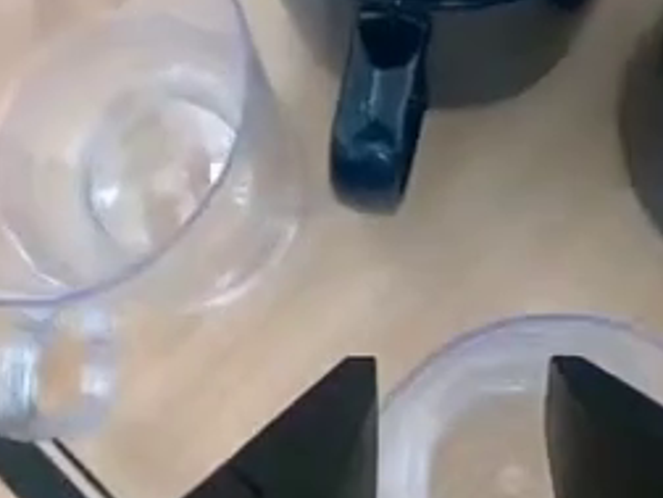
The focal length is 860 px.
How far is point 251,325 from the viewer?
0.22 m

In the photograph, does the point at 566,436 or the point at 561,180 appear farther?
the point at 561,180

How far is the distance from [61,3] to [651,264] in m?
0.30

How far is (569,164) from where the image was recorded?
221mm

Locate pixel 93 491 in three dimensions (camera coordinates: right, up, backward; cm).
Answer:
(-5.7, -5.8, -21.0)

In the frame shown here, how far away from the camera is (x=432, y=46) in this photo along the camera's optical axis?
0.17 m

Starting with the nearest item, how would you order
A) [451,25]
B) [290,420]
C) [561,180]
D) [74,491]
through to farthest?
[290,420] → [451,25] → [74,491] → [561,180]

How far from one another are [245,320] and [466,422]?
0.205 feet

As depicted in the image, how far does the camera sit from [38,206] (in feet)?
0.77

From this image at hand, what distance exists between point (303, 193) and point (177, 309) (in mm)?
45

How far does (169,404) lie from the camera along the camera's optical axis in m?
0.22

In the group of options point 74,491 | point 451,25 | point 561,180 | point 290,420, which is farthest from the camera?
point 561,180

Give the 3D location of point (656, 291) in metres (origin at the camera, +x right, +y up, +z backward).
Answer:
(0.085, -0.011, -0.216)

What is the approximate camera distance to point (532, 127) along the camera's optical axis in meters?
0.22

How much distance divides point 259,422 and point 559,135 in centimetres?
10.8

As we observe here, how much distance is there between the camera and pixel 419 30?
0.526ft

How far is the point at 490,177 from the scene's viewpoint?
0.732 feet

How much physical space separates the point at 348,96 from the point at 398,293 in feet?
0.23

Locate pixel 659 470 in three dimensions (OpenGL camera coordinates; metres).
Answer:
(0.029, -0.019, -0.073)

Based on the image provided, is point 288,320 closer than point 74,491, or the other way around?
point 74,491

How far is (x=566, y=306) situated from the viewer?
21.8 cm

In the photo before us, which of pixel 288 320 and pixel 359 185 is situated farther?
pixel 288 320

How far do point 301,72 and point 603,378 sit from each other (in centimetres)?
15.3
